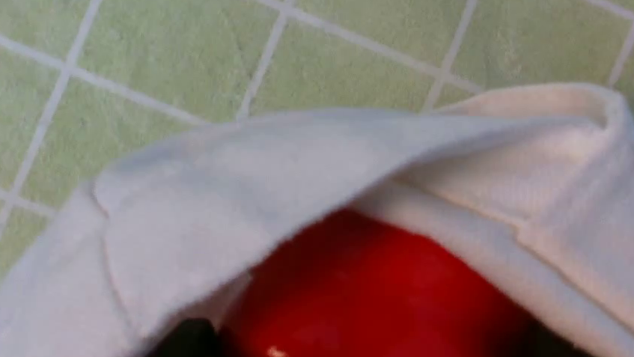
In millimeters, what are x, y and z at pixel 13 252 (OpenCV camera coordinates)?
(-84, 21, 193)

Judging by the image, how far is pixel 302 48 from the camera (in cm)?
19.4

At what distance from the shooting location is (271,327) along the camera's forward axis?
0.341 ft

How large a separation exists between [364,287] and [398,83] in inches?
4.00

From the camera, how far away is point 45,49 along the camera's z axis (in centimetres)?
19.1

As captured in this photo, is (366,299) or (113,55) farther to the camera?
(113,55)

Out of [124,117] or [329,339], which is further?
[124,117]

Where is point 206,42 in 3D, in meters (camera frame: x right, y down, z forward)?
(-0.031, -0.038, 0.192)

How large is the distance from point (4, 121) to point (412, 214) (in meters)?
0.132

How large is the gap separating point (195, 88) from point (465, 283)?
4.45 inches

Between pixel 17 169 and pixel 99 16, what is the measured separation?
48 millimetres

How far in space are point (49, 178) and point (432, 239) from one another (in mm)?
126

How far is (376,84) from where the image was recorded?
195mm

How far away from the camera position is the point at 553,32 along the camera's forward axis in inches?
7.76

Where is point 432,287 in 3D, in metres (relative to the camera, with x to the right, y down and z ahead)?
(0.018, 0.017, 0.104)

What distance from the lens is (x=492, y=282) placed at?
10.4 centimetres

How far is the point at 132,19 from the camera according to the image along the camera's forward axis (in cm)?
19.1

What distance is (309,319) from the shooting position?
103mm

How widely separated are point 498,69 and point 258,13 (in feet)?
0.232

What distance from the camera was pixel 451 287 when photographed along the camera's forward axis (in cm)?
10.4
